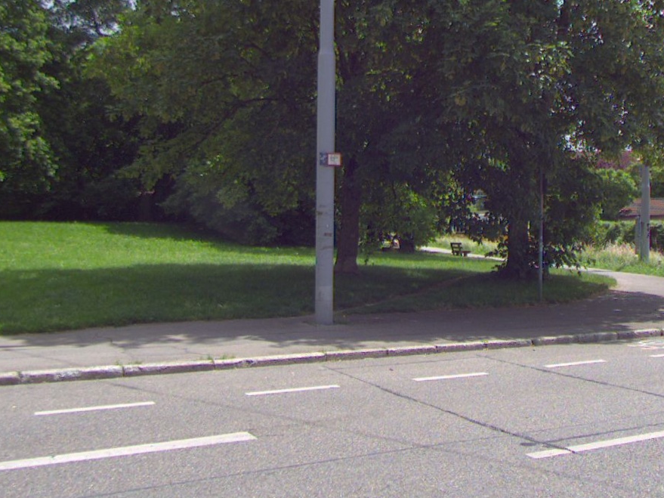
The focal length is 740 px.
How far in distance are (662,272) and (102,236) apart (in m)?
21.2

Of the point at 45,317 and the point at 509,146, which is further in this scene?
the point at 509,146

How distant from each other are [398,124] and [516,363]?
560 centimetres

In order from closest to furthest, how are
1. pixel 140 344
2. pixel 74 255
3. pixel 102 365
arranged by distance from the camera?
pixel 102 365, pixel 140 344, pixel 74 255

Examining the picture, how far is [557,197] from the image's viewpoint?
1941 cm

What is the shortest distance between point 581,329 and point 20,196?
41.3 m

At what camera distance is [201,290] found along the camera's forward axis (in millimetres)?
14549

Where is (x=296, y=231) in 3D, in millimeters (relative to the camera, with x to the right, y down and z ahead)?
(-1681, -809, 36005)

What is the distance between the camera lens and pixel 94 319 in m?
11.8

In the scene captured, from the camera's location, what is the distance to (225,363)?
29.4 feet

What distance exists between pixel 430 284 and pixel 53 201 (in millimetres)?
35457

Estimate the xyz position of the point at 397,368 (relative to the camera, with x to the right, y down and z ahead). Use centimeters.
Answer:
(79, 135, 877)

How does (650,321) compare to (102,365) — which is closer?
(102,365)

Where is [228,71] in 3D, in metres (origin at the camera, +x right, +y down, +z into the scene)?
(-2.40, -3.98, 17.47)

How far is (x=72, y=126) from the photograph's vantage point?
38.5m

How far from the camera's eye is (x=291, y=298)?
559 inches

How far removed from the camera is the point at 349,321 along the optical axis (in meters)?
12.0

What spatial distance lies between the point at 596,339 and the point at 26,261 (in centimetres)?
1394

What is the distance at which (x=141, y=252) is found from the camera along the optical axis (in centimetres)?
2332

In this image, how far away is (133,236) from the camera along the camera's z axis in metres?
30.7

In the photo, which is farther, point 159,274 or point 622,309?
point 159,274

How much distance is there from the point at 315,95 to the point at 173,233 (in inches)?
870

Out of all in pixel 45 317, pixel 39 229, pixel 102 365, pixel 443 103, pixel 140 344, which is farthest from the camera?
pixel 39 229
